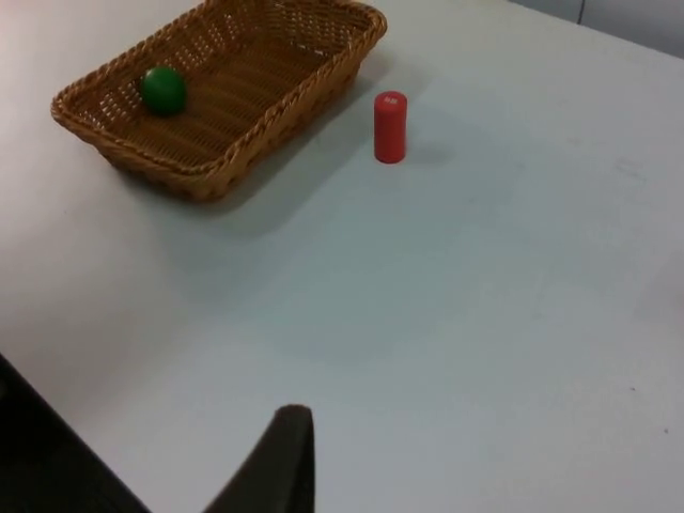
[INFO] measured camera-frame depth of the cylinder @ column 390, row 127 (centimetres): 58.2
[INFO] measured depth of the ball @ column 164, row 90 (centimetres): 63.0
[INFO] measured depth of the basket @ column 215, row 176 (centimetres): 52.7
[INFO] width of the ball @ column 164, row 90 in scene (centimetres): 4.4
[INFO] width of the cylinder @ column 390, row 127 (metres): 0.028
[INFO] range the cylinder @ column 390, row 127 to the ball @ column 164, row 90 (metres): 0.224
